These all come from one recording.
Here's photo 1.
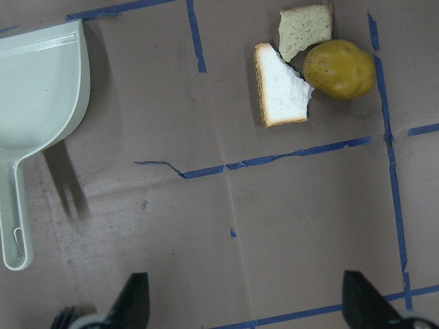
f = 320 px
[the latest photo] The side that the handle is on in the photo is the left.
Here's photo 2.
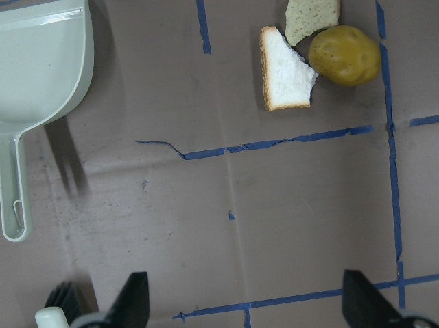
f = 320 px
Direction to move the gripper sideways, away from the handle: right.
